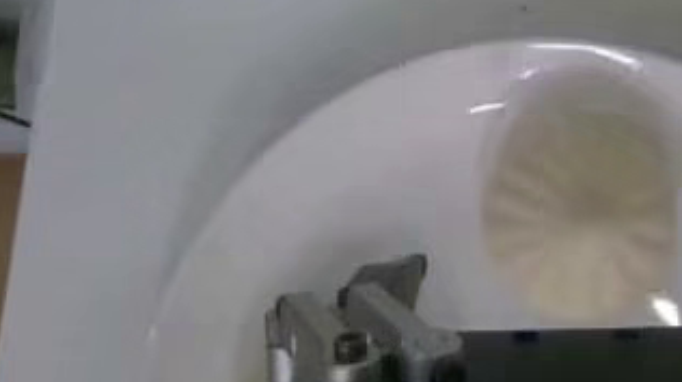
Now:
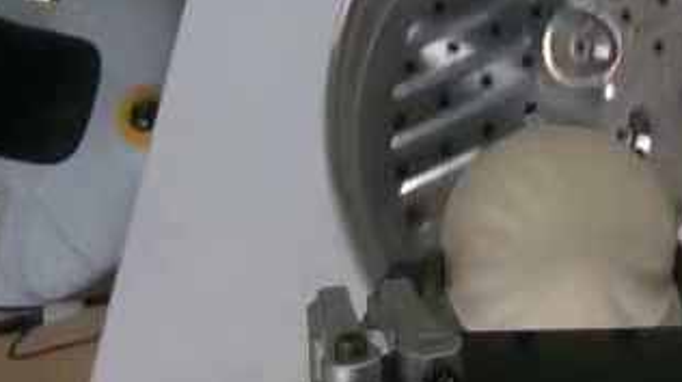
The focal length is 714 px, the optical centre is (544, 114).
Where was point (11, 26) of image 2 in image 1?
out of view
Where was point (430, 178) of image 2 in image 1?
out of view
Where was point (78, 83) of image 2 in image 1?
out of view
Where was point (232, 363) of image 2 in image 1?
out of view
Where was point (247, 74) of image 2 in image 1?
out of view
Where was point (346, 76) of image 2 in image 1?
out of view
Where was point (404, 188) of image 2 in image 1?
out of view
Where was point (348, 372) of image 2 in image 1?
on the gripper
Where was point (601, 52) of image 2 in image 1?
out of view
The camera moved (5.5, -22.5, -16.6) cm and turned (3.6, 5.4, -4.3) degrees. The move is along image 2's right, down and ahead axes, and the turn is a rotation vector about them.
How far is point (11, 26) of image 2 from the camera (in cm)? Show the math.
Same point in image 1: out of view, so can't triangulate
Depth: about 87.6 cm
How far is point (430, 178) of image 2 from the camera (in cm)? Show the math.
Same point in image 1: out of view, so can't triangulate
Depth: about 36.6 cm
